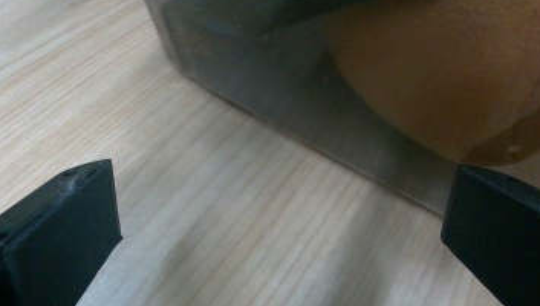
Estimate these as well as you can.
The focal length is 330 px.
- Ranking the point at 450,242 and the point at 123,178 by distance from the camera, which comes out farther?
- the point at 123,178
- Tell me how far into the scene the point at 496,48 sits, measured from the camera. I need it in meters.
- 0.079m
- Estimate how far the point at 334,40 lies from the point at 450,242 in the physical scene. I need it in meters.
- 0.063m
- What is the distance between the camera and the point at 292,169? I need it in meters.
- 0.136m
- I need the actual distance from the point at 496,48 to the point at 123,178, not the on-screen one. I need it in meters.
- 0.125m
